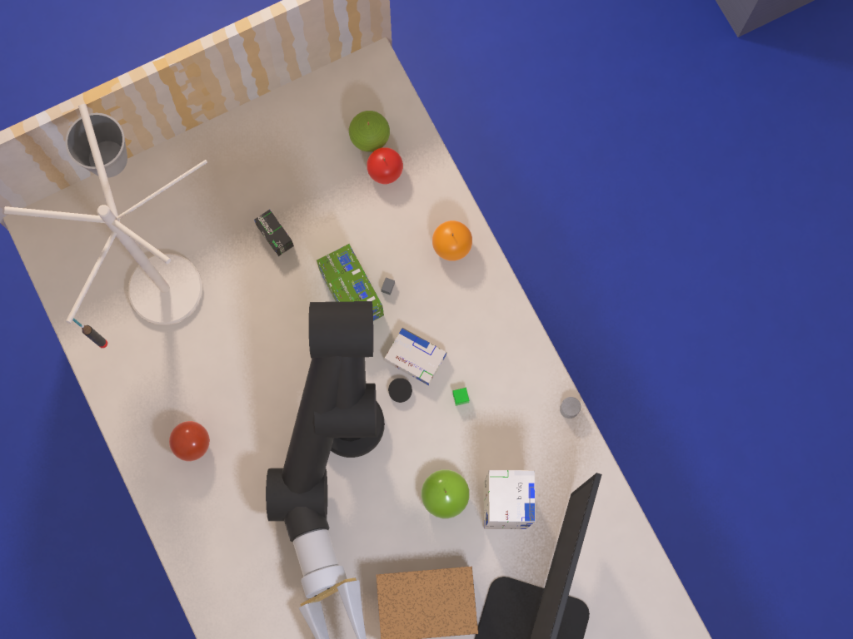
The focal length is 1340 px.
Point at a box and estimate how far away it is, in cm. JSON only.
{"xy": [415, 356], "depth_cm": 226.1}
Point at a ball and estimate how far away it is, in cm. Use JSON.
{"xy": [189, 441], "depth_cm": 219.0}
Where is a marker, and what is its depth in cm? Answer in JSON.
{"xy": [94, 336], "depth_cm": 198.4}
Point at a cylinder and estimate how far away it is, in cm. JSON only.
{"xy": [570, 408], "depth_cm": 224.1}
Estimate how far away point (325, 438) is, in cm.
209.0
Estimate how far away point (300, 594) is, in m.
2.20
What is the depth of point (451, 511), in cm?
217.1
